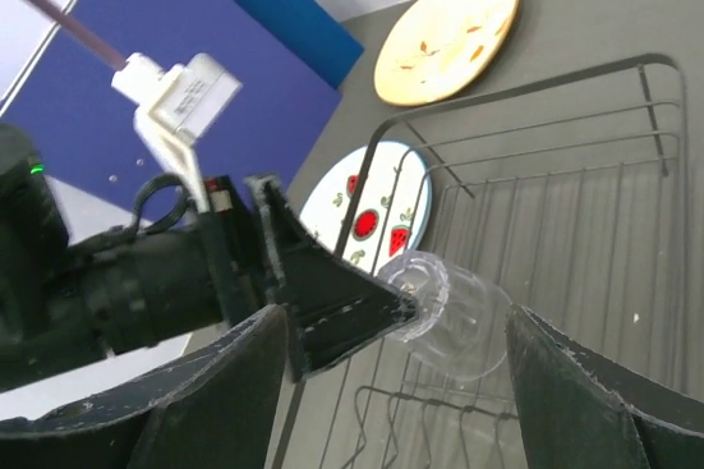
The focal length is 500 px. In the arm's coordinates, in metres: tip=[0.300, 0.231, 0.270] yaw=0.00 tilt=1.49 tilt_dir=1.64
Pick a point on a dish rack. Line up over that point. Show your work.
Dish rack: pixel (560, 199)
Going straight down, the gripper lands at: (634, 458)
Error right in the picture: about -0.009 m
Error up in the picture: about 0.211 m
Picture right, in the arm's axes = (cos(yaw), sin(yaw)) = (cos(0.00), sin(0.00)) = (1.000, 0.000)
Picture up, in the arm's axes = (-sin(yaw), cos(yaw)) = (0.000, 1.000)
Move = error right * picture right + error up * picture up = -0.009 * (1.000, 0.000) + 0.211 * (0.000, 1.000) = (-0.009, 0.211) m
Target = tip + move = (0.300, 0.231) + (-0.009, 0.211) = (0.291, 0.442) m
Distance to move = sqrt((-0.009)^2 + 0.211^2) = 0.211 m
Lined up before moving (within 0.02 m)? 0.211 >= 0.02, so no
